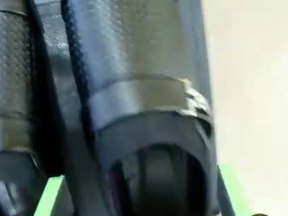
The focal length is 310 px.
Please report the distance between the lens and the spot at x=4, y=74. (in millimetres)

~168mm

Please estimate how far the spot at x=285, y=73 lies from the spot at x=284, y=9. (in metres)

~0.090m

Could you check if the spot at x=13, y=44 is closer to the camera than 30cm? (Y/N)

Y

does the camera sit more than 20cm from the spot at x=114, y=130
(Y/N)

N

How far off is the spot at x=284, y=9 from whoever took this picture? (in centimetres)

~37.2cm

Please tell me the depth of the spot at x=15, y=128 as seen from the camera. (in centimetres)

~16.1cm

